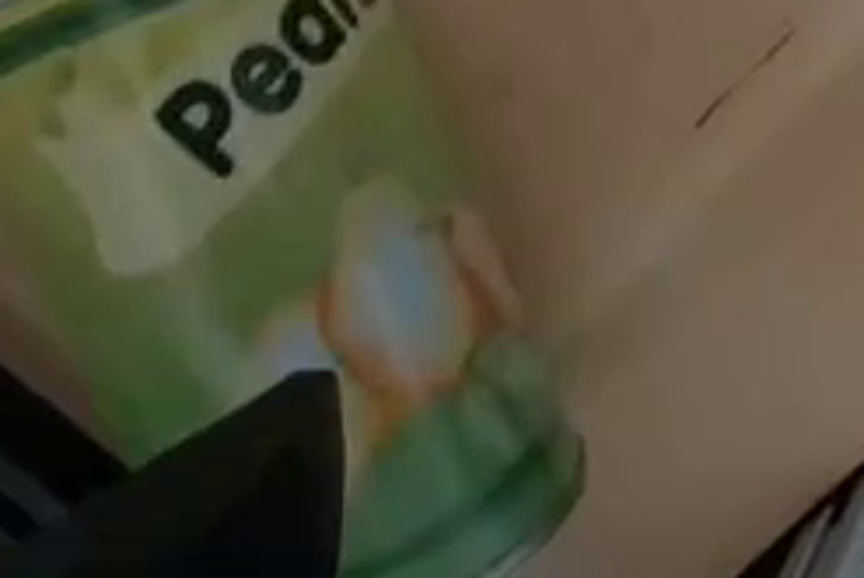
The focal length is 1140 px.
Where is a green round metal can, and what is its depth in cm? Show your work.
Location: (260, 260)
Endpoints: (77, 365), (456, 193)
Apparent span = sqrt((456 - 77)^2 + (365 - 193)^2) = 416 px
True span ≈ 5.8 cm
Distance = focal length * true span / apparent span = 1140 * 5.8 / 416 = 15.9 cm
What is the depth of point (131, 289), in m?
0.147
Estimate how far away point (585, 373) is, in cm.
21.3
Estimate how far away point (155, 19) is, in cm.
13.7
